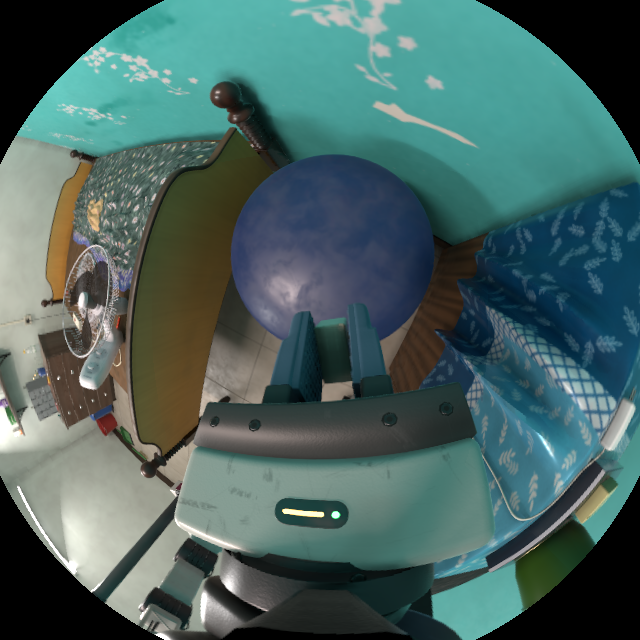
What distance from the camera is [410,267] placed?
1.112 ft

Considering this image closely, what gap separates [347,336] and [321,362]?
0.071 feet

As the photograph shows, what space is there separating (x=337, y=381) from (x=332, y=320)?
0.038 metres

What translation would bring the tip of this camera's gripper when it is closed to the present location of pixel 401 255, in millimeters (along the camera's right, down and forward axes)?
(129, -116, 203)

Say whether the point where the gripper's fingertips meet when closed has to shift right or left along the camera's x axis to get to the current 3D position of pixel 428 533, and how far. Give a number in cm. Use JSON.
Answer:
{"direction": "right", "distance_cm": 1.6}

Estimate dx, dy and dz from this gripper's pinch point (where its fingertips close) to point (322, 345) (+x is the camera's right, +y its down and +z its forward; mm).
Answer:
(-8, 7, -9)

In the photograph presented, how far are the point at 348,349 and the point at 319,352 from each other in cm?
1.7

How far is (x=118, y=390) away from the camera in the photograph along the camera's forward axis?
157.5cm

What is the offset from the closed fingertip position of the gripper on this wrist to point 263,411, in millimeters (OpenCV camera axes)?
(-28, 24, -64)

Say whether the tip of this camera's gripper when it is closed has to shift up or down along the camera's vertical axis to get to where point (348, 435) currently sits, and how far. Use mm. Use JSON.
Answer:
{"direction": "down", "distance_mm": 26}

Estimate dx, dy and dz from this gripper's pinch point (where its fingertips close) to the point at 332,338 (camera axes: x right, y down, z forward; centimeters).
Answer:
(-0.2, 0.3, -1.1)

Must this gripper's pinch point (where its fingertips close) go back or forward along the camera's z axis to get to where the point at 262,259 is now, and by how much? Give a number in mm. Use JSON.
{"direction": "forward", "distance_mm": 242}

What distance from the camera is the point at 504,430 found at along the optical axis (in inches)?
8.92

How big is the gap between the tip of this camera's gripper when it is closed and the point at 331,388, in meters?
1.052

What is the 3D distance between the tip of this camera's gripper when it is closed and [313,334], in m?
0.018

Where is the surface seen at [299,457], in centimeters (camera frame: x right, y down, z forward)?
(-0.6, 3.9, 5.2)

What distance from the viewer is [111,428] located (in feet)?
5.342

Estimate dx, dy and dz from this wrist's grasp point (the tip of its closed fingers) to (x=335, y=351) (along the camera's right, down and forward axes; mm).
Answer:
(0, 11, -10)

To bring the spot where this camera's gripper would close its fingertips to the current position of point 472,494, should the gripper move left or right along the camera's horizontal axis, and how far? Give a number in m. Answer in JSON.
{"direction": "right", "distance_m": 0.028}

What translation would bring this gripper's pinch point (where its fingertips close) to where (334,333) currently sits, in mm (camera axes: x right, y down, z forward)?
(-1, 0, -11)
